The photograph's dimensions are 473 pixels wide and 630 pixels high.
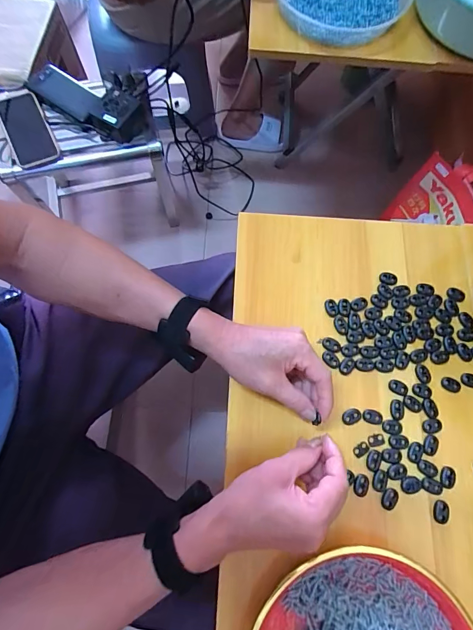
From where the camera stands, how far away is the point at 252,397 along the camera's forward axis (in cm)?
40.7

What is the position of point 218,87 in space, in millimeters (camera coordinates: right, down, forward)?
(-52, -656, 1008)

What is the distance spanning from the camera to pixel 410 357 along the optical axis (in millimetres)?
415

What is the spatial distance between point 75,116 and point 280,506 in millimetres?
686

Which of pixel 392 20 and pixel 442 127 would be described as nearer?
pixel 392 20

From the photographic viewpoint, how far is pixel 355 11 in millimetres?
493

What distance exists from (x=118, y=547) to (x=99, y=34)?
878mm

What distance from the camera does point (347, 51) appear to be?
1.684ft

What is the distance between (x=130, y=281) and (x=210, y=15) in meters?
0.647

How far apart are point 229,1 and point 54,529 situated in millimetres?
858

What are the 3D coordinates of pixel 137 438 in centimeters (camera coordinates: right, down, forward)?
(-21.7, 27.0, 80.2)

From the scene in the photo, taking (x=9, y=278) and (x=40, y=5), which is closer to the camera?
(x=9, y=278)

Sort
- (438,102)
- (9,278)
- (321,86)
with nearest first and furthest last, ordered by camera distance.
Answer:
(9,278), (438,102), (321,86)

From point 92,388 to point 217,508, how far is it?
235 millimetres

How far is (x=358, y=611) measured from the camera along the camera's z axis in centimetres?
34.5

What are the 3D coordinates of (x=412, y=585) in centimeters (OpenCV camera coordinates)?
(17.2, 26.3, 35.7)

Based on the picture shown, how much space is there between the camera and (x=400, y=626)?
1.125 feet

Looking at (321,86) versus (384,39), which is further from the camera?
(321,86)

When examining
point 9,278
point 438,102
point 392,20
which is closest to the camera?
point 9,278

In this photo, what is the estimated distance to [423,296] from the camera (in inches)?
16.98

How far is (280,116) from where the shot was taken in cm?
94.9

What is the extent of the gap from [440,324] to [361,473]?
19.7cm

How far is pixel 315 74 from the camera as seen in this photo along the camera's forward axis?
2.966ft
